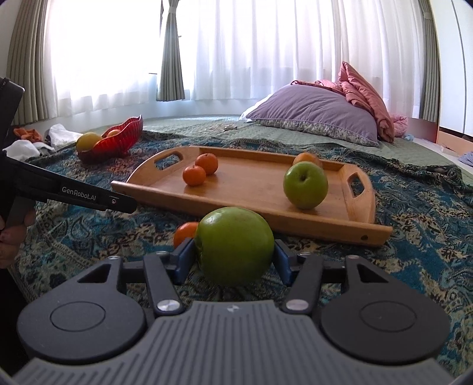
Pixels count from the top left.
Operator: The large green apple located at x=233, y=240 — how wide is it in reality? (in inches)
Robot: Something like 1.7 inches.
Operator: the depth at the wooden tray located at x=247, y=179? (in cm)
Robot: 35.8 centimeters.
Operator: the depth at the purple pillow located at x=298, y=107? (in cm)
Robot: Looks like 96.9 centimeters.
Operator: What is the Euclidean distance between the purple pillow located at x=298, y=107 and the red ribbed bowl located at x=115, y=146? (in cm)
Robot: I'd say 82.0 centimeters.
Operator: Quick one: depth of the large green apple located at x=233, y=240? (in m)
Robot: Roughly 0.115 meters from the viewpoint.
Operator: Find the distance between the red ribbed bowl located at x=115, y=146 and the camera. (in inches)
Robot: 18.8 inches.
